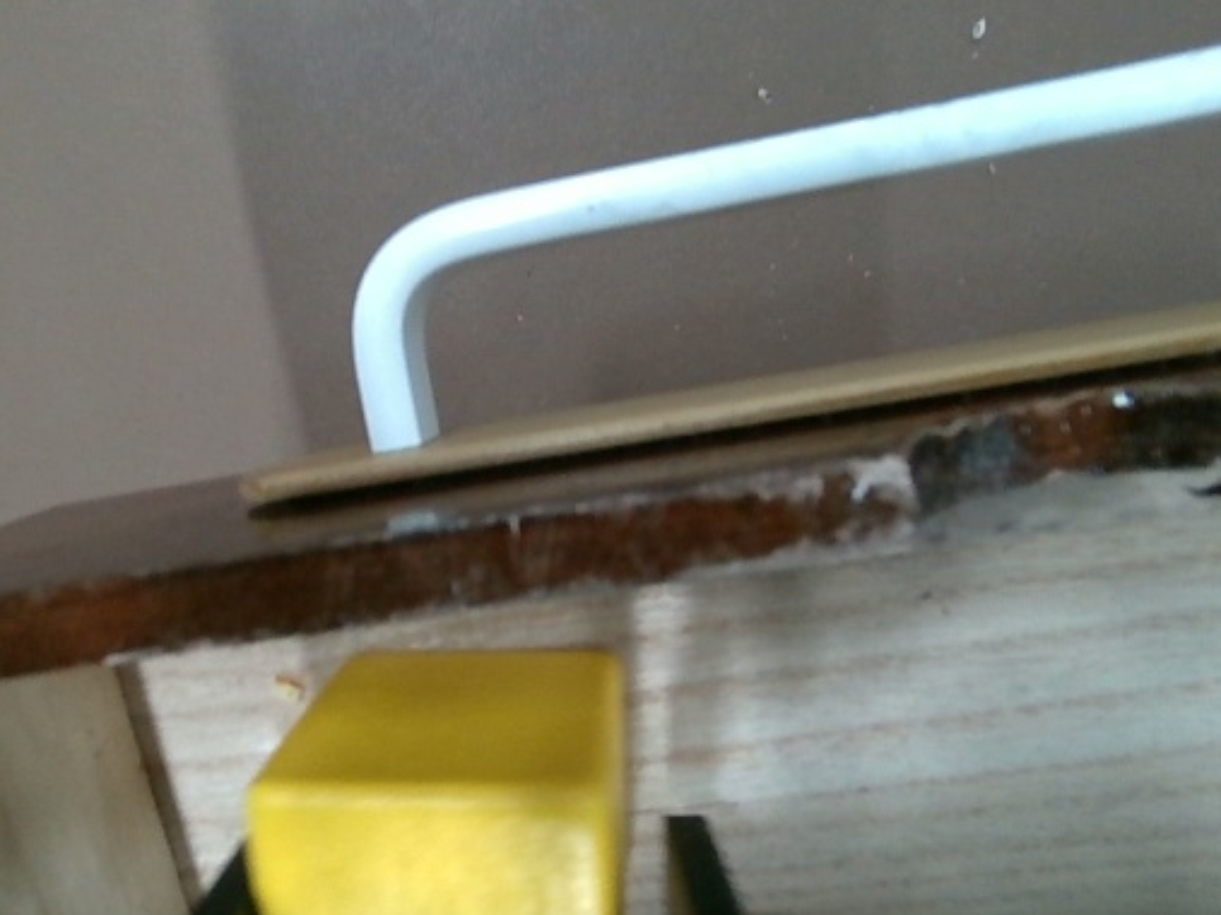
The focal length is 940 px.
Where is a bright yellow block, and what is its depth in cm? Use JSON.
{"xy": [437, 812], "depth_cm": 11.9}
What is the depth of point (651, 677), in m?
0.163
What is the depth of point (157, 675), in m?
0.172
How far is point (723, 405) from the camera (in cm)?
11.1
